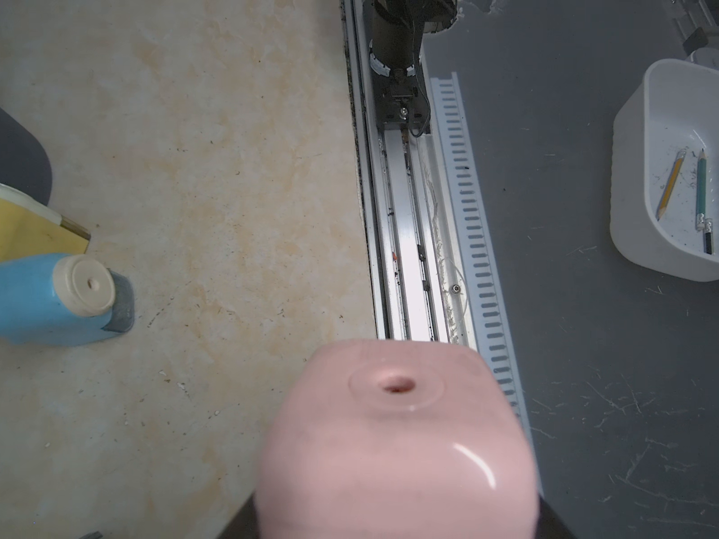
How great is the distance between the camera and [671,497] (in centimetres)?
28.9

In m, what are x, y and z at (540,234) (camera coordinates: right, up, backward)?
(0.252, 0.044, -0.400)

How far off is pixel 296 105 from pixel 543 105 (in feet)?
1.27

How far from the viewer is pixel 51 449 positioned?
351 mm

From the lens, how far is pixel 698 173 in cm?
40.4

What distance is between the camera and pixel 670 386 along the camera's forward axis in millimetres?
326

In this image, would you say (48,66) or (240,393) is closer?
(240,393)

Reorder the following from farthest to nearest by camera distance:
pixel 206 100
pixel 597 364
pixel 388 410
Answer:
pixel 206 100, pixel 597 364, pixel 388 410

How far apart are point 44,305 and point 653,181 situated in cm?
72.0

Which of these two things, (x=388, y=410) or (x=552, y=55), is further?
(x=552, y=55)

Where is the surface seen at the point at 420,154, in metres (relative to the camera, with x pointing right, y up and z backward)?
(0.093, 0.157, -0.447)

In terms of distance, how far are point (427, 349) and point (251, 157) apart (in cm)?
43.7

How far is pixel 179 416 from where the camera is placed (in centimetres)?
35.3

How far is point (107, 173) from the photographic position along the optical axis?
1.454 ft

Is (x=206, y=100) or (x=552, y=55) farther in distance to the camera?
(x=552, y=55)

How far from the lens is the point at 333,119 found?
46.5 centimetres

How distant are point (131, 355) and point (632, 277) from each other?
638mm

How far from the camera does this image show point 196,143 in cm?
45.3

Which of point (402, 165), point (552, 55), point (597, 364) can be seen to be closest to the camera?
point (597, 364)

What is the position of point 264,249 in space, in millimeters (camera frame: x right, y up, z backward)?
(-122, 23, -409)

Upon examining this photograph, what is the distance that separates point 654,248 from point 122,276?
2.098 feet

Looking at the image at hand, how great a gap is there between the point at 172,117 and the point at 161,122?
0.02m

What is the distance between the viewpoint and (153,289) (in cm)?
40.0
